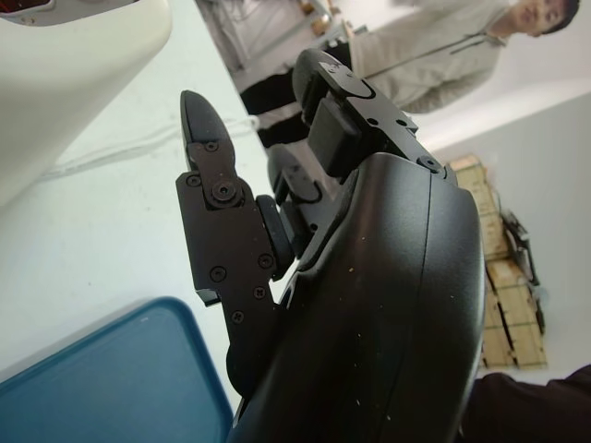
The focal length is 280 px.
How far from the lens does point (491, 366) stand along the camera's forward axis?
238.7cm

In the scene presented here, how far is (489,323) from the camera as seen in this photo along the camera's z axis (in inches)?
91.67

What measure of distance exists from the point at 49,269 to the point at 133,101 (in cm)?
19.5

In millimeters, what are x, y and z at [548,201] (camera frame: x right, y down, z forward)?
(2136, -118, 2218)

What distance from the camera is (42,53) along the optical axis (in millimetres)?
79

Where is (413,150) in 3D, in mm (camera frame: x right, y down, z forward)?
(40, -20, 86)

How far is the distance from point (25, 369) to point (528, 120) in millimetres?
3015

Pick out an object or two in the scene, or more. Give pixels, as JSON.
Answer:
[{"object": "pale jacket", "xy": [434, 54]}]

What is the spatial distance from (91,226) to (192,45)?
1.128ft

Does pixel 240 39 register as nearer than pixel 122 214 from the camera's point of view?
No

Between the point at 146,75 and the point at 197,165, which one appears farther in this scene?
the point at 146,75

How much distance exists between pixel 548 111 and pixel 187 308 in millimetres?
2947

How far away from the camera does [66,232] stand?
0.21 meters

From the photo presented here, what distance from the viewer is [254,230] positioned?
8.1 centimetres

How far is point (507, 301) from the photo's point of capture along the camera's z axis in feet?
7.31

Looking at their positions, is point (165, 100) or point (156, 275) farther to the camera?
point (165, 100)

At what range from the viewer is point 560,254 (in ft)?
7.38

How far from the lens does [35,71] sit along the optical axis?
7.8cm
